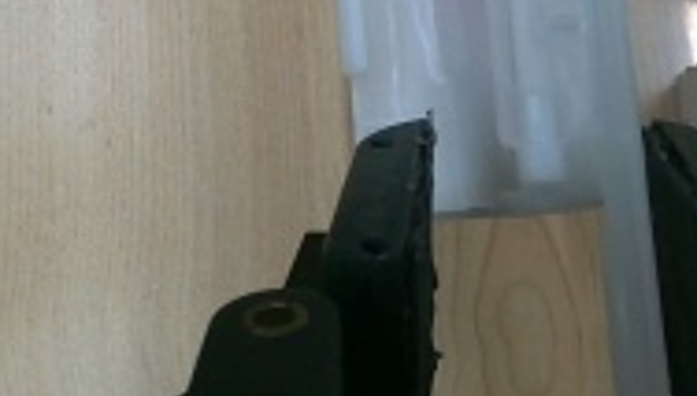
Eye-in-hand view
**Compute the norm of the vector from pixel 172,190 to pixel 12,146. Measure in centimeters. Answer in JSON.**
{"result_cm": 3.9}

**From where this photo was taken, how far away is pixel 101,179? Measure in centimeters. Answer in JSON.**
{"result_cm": 19.3}

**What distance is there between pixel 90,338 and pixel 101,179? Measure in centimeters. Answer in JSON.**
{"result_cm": 3.6}

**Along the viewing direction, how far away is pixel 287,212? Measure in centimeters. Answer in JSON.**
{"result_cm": 18.4}

